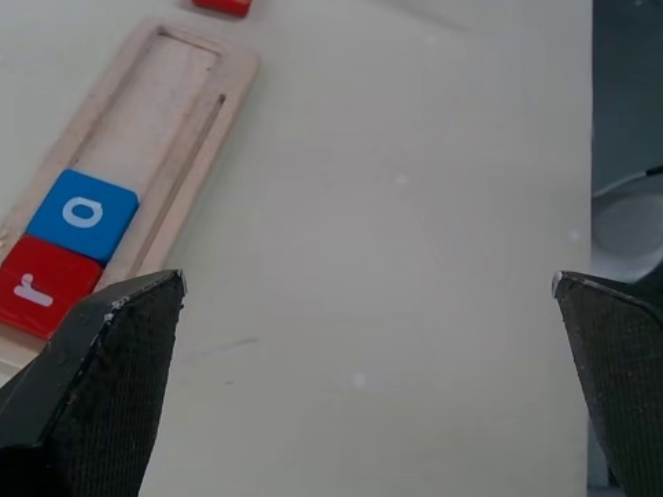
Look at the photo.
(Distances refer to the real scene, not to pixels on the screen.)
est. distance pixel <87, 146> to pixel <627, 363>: 20.4 centimetres
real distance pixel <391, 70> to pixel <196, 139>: 10.6 centimetres
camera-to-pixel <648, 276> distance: 40.0 centimetres
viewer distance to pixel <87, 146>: 21.4 centimetres
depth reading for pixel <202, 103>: 23.3 centimetres
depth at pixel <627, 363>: 8.0 centimetres
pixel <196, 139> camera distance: 22.4 centimetres
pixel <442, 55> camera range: 28.1 centimetres
